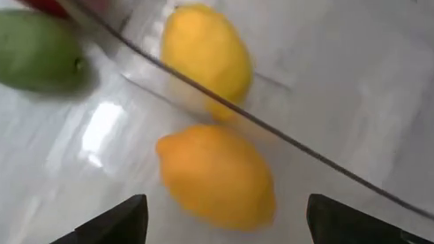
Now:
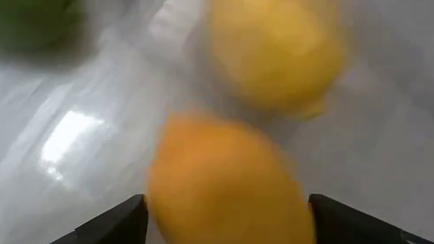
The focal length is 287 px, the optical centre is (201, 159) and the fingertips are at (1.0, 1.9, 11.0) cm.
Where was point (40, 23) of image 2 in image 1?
[62, 78]
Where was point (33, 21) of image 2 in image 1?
[58, 78]
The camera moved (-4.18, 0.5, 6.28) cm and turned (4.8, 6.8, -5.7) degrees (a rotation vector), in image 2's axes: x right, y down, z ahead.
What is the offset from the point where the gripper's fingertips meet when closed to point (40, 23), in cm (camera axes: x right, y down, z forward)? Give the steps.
Match in image 1: (62, 78)
Lens distortion: small
Without the rotation = (62, 78) rotated by (-4.8, -6.8, 5.7) degrees = (29, 83)
Parallax in y = 83 - 23 = 60 px
Pixels from centre = 83 - 159 = -76 px
Depth = (focal length * move down - pixels from centre * move ahead) / parallax = (287 * 0.5 - (-76) * 6.28) / 60 = (143.5 - (-477.28)) / 60 = 620.78 / 60 = 10.3 cm
Right of the camera = (x - centre x) * depth / focal length = (40 - 201) * 10.3 / 287 = -5.8 cm
Down from the camera = (y - centre y) * depth / focal length = (23 - 159) * 10.3 / 287 = -4.9 cm
From the fingertips = (right, down, depth) - fingertips = (-5.8, -4.9, 10.3) - (1.0, 1.9, 11.0) = (-6.8, -6.8, -0.7) cm
If I closed now, would that point be between the fingertips? no
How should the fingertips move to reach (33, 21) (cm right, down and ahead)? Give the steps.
Match in image 1: (58, 78)
Lens distortion: small
Without the rotation = (58, 78) rotated by (-4.8, -6.8, 5.7) degrees = (25, 83)
Parallax in y = 83 - 21 = 62 px
Pixels from centre = 83 - 159 = -76 px
Depth = (focal length * move down - pixels from centre * move ahead) / parallax = (287 * 0.5 - (-76) * 6.28) / 62 = (143.5 - (-477.28)) / 62 = 620.78 / 62 = 10.0 cm
Right of the camera ~ -6.0 cm
Down from the camera ~ -4.9 cm
From the fingertips = (right, down, depth) - fingertips = (-6.0, -4.9, 10.0) - (1.0, 1.9, 11.0) = (-7.0, -6.8, -1.0) cm
If I closed now, would that point be between the fingertips? no
